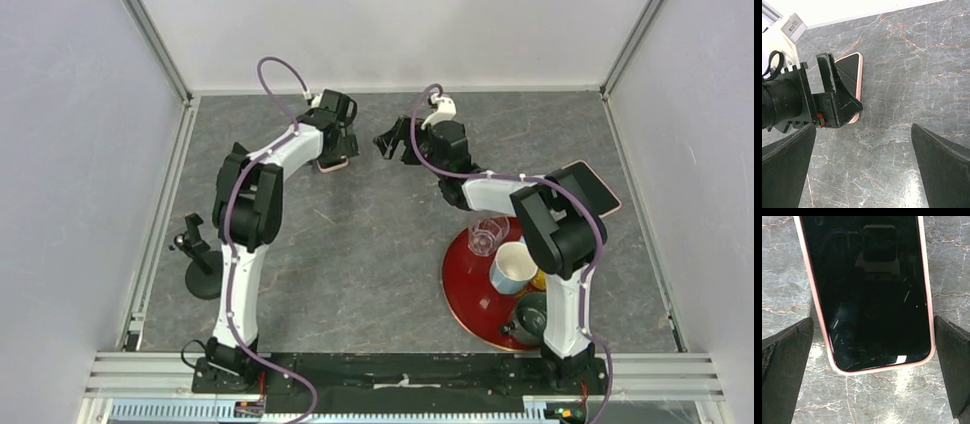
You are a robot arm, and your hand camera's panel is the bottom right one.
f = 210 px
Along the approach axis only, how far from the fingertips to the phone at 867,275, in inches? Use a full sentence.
Along where the gripper points, the separation between its tips and the phone at 867,275 is 0.6 inches.
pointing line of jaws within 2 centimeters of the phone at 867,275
no
